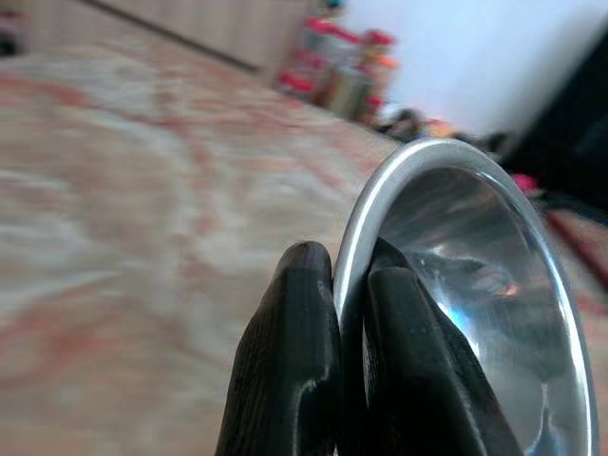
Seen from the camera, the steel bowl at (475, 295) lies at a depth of 15.6 centimetres.
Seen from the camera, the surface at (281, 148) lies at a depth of 55.9 centimetres.
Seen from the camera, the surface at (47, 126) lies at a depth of 38.8 centimetres.
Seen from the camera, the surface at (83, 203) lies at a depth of 31.8 centimetres.
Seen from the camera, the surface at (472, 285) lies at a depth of 15.6 centimetres.
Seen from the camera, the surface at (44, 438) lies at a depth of 18.5 centimetres.
